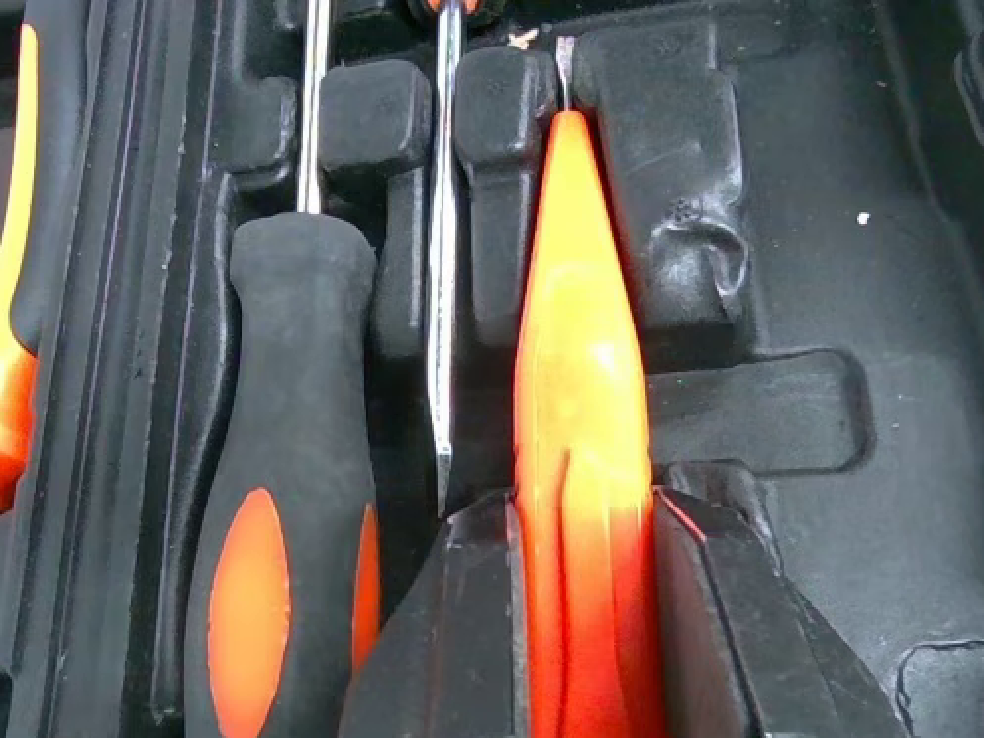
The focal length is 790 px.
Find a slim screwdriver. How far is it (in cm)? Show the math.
Position in the image: (583, 495)
Opposite edges: (516, 489), (652, 483)
Size in the image = √((652 - 516)² + (489 - 483)²) = 136 px
Actual size ≈ 1.6 cm
Distance from the camera = focal length · actual size / size in the image = 790 · 1.6 / 136 = 9.3 cm
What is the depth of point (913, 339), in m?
0.117
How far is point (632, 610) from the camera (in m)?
0.088
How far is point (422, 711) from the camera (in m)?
0.063
